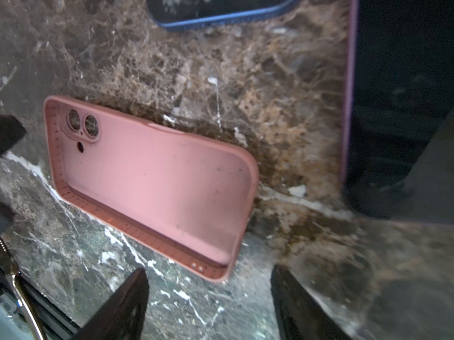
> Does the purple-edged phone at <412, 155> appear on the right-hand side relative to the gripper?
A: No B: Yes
B
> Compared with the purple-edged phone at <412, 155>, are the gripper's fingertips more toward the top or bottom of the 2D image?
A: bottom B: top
A
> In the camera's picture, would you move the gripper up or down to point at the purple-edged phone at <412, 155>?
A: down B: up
B
